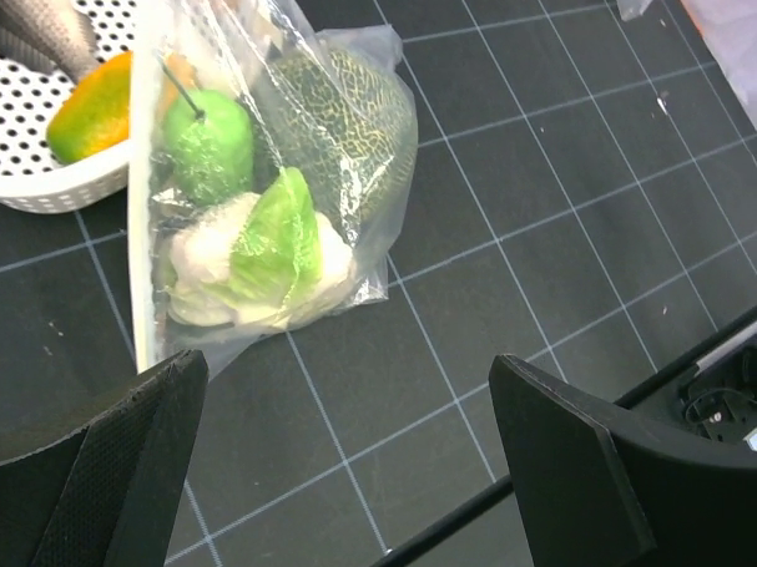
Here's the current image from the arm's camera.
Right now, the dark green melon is 170 millimetres from the gripper tips.
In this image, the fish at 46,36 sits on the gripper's left.
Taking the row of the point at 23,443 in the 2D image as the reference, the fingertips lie above it.
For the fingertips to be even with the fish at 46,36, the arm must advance 282 millimetres.
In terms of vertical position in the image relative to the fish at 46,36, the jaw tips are further down.
